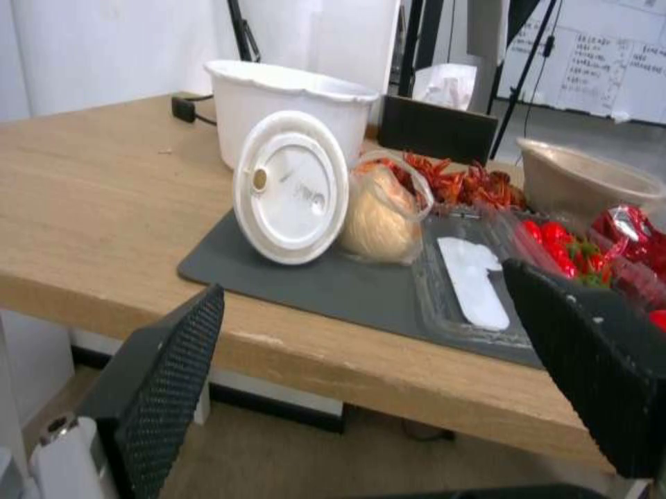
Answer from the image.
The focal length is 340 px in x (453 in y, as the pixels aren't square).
depth from camera for the spot at <412, 317>
(in inches) Roughly is fine. Answer in JSON.

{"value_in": 9}

Report the depth value at the spot at <426, 436>. (in inches) Roughly is fine. Answer in JSON.

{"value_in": 44}

Compute the depth of the spot at <538, 187> in camera coordinates. (in inches) Roughly is fine. Answer in JSON.

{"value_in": 18}

